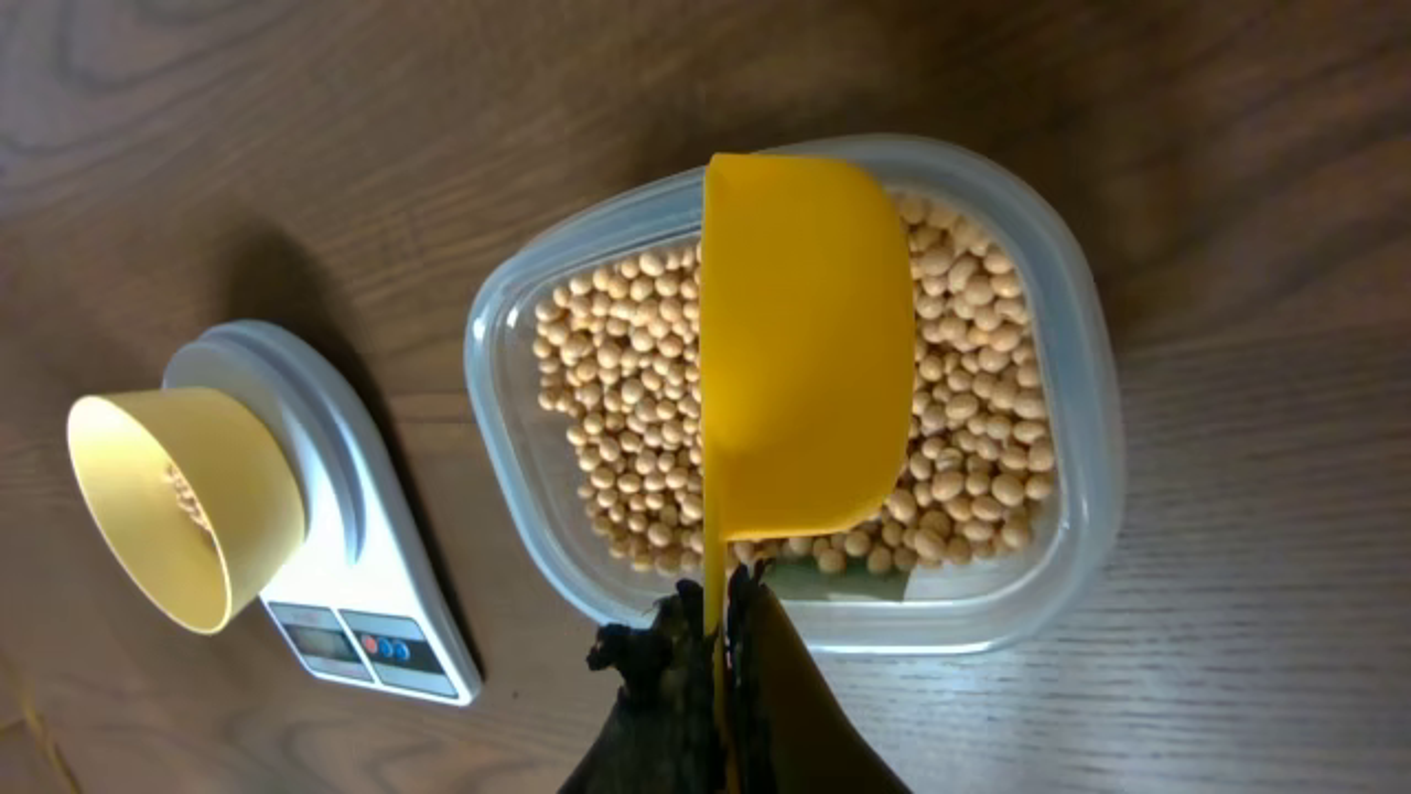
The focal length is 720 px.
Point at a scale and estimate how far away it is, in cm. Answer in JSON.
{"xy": [356, 605], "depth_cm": 38.0}
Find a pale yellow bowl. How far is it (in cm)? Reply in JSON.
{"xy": [184, 428], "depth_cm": 29.7}
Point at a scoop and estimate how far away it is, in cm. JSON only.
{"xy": [805, 265], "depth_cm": 9.9}
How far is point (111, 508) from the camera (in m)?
0.352
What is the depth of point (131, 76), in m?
0.356
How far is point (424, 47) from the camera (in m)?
0.266
